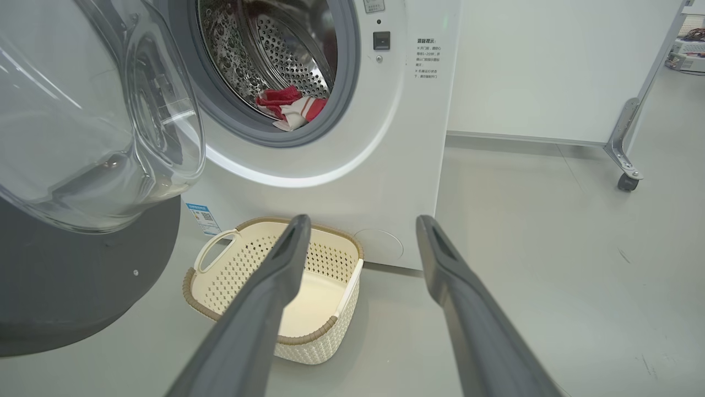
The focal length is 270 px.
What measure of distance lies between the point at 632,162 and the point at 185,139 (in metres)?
1.248

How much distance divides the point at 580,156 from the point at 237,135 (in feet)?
3.554

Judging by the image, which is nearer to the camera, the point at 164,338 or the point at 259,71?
the point at 164,338

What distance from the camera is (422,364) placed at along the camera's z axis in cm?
44.0

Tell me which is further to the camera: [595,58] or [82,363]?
[595,58]

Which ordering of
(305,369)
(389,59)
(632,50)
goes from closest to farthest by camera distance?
(389,59)
(305,369)
(632,50)

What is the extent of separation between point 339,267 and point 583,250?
0.561 metres

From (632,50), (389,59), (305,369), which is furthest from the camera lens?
(632,50)

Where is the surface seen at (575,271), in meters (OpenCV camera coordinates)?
(0.479, 0.159, 0.562)

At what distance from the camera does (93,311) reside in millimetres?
219

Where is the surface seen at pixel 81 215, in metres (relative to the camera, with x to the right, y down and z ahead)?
(-0.224, 0.015, 0.215)

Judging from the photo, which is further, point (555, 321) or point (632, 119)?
point (632, 119)

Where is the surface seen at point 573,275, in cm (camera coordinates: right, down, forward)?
(46.8, 16.5, 55.6)

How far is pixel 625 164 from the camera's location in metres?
0.781

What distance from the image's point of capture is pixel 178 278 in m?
0.616

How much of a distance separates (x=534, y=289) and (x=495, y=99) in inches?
23.98

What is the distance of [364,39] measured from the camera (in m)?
0.334

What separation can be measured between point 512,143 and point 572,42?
37.4cm

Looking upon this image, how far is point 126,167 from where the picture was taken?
21.3 centimetres

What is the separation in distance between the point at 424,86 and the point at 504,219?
0.521 metres

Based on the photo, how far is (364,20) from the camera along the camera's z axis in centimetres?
32.0

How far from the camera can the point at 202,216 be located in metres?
0.637

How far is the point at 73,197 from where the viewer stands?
7.83 inches
